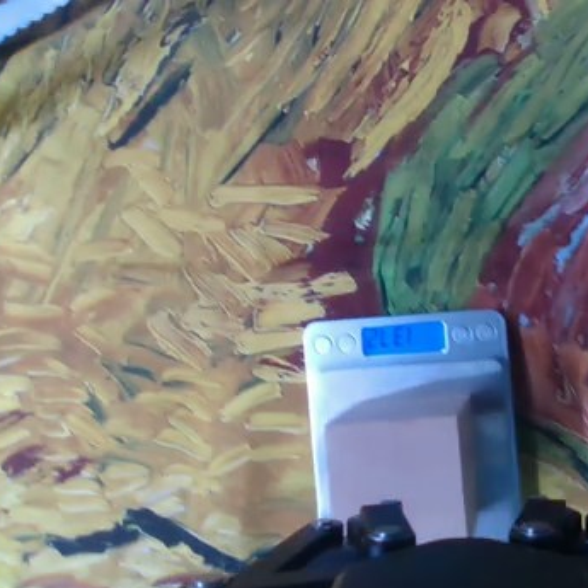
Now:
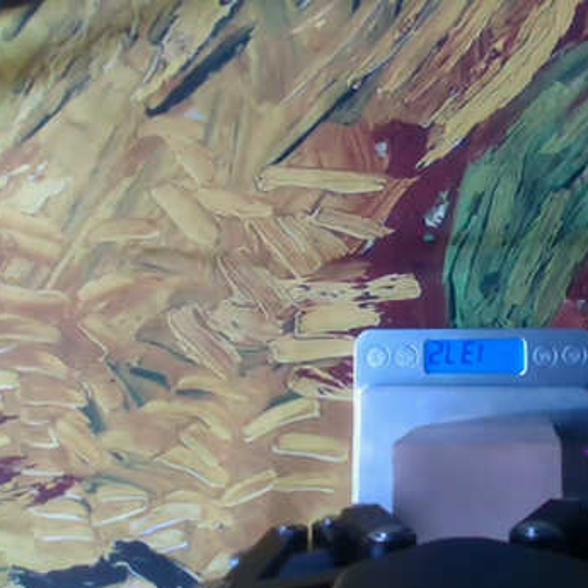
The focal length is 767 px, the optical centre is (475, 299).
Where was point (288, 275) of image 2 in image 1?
[244, 279]
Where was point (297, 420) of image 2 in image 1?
[263, 401]
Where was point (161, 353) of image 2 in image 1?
[145, 352]
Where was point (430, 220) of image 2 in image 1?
[359, 224]
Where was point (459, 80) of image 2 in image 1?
[373, 99]
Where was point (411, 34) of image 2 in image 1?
[329, 60]
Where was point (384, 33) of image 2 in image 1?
[305, 60]
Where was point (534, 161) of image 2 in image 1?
[443, 166]
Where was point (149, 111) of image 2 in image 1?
[111, 145]
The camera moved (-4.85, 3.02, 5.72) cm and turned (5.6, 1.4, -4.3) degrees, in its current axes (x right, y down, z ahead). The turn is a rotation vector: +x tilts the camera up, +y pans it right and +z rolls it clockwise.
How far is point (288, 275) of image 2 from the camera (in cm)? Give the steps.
Same point in image 1: (244, 279)
Lens distortion: small
Without the rotation = (244, 279) rotated by (-5.6, -1.4, 4.3) degrees = (222, 336)
Disparity in x = 222 − 288 = -66 px
Pixels from centre = 222 − 475 = -253 px
Depth = (focal length × move right − pixels from centre × move ahead) ÷ disparity = (767 × (-4.85) − (-253) × 5.72) ÷ (-66) = (-3719.95 − (-1447.16)) ÷ (-66) = -2272.79 ÷ (-66) = 34.4 cm
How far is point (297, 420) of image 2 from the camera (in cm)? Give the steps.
Same point in image 1: (263, 401)
Lens distortion: small
Without the rotation = (263, 401) rotated by (-5.6, -1.4, 4.3) degrees = (229, 462)
Disparity in x = 229 − 297 = -68 px
Pixels from centre = 229 − 475 = -246 px
Depth = (focal length × move right − pixels from centre × move ahead) ÷ disparity = (767 × (-4.85) − (-246) × 5.72) ÷ (-68) = (-3719.95 − (-1407.12)) ÷ (-68) = -2312.83 ÷ (-68) = 34.0 cm
